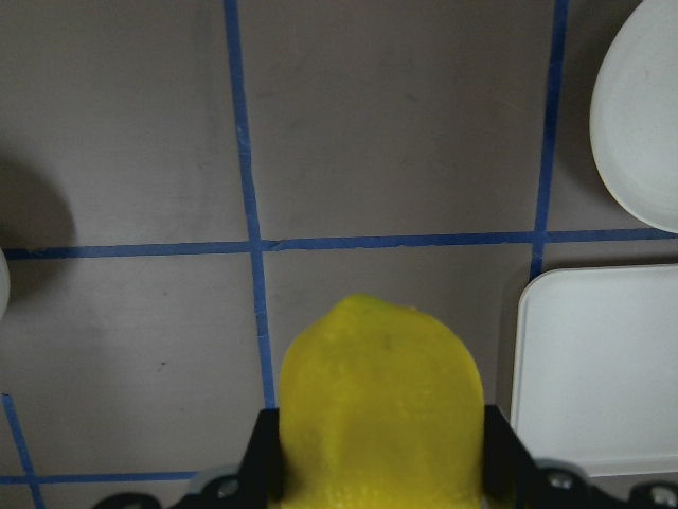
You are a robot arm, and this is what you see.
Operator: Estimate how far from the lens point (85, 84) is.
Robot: 367 mm
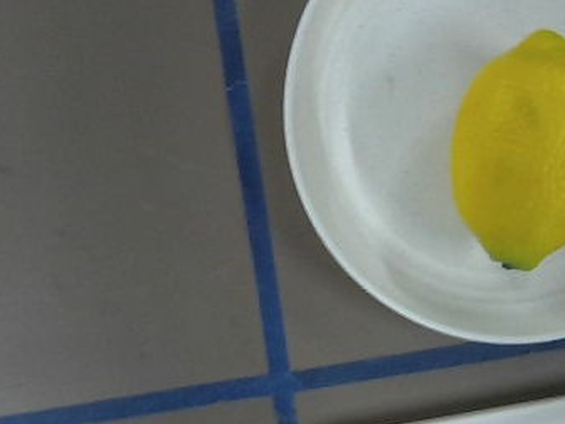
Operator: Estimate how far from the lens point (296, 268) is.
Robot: 355 mm
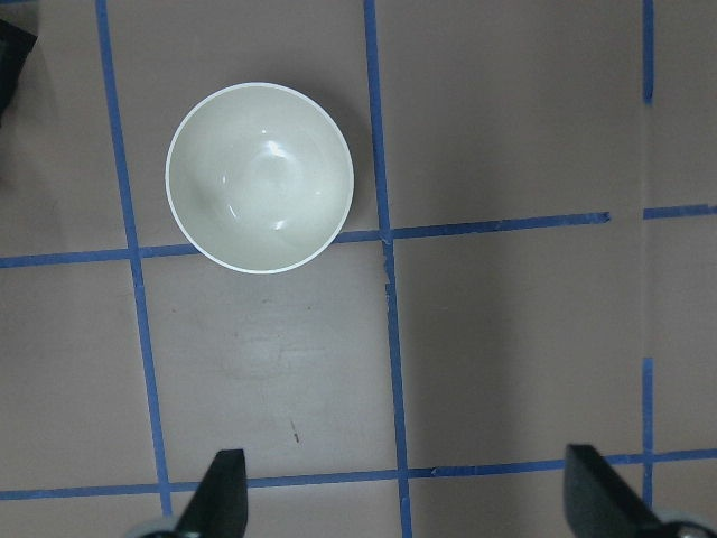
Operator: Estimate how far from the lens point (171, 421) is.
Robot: 518 mm
